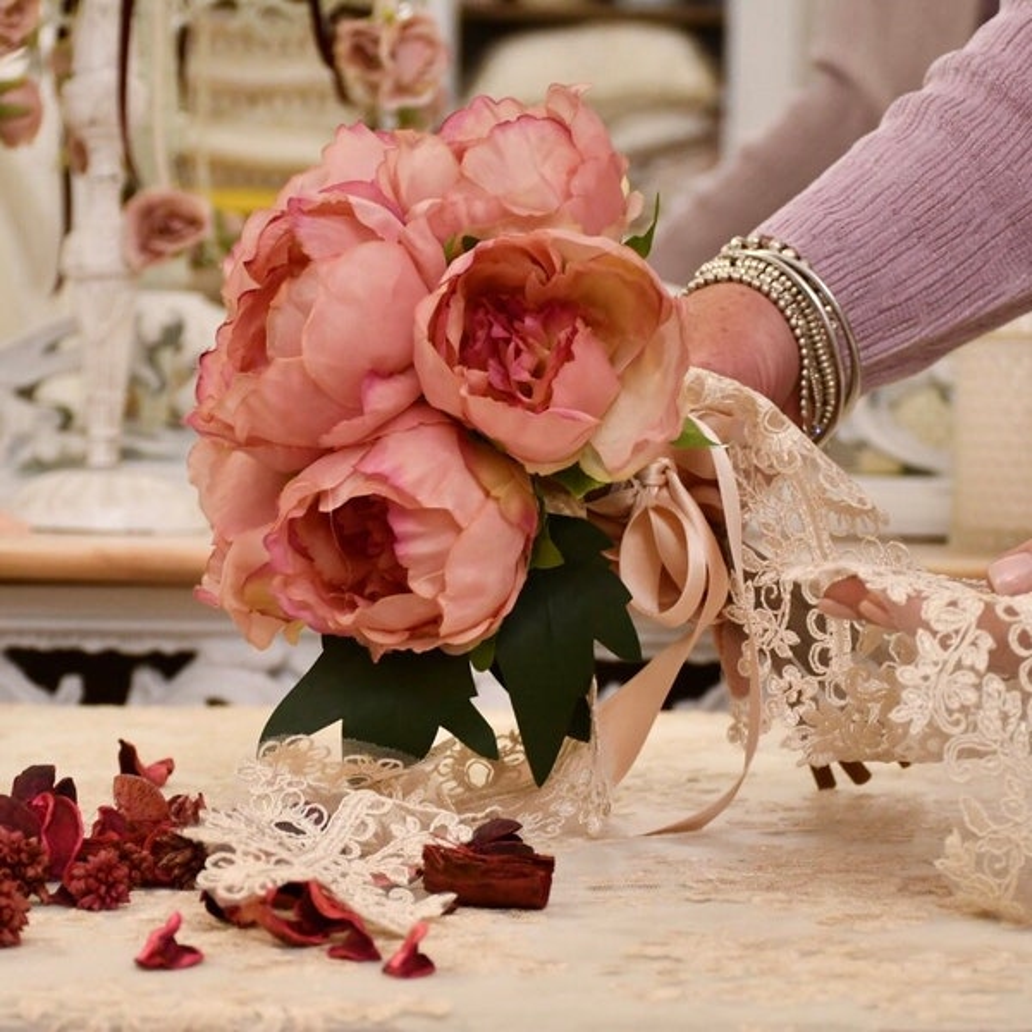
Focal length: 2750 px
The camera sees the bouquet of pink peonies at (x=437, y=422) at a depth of 86.7 cm.
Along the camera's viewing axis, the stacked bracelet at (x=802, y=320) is 105.0 cm out.
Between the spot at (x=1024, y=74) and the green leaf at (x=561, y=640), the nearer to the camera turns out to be the green leaf at (x=561, y=640).
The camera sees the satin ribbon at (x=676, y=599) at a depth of 94.5 cm.
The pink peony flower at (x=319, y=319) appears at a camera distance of 85.4 cm.
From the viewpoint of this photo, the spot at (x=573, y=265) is 86.4 cm away.
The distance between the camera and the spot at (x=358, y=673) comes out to 91.8 cm.
